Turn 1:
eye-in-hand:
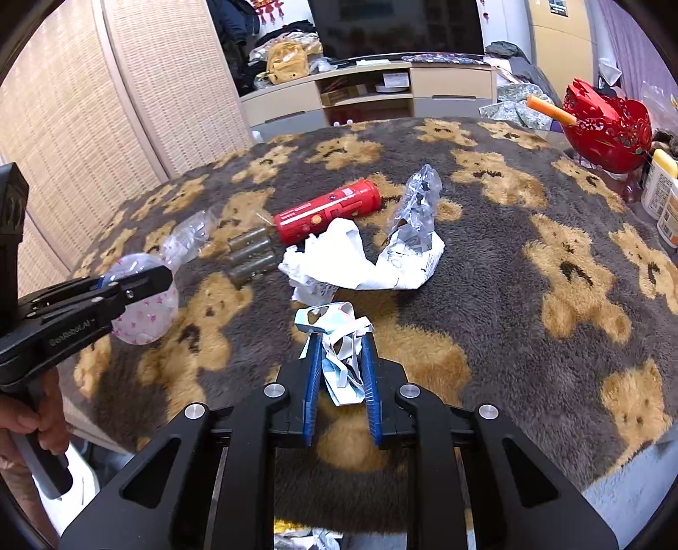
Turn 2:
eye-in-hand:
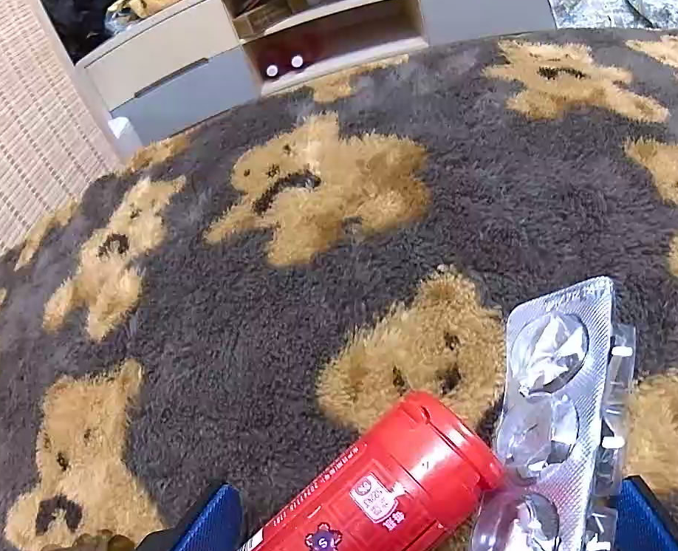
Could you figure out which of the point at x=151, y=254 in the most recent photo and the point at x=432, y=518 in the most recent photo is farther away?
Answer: The more distant is the point at x=151, y=254 in the most recent photo.
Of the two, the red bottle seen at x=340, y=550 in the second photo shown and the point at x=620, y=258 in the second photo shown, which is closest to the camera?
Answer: The red bottle seen at x=340, y=550 in the second photo shown is nearer the lens.
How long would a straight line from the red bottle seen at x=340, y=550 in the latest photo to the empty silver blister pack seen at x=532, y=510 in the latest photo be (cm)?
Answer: Roughly 4.1 centimeters.
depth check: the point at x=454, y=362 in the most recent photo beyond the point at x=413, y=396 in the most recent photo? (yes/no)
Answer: yes
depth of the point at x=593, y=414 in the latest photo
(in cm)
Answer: 8.4 centimeters, roughly.
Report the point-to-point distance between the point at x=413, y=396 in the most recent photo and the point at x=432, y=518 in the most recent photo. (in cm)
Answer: It comes to 2.9 centimeters.
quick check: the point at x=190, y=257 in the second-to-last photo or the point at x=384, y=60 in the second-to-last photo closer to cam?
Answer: Should be the point at x=190, y=257 in the second-to-last photo.
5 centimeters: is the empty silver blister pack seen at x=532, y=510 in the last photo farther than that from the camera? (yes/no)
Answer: yes
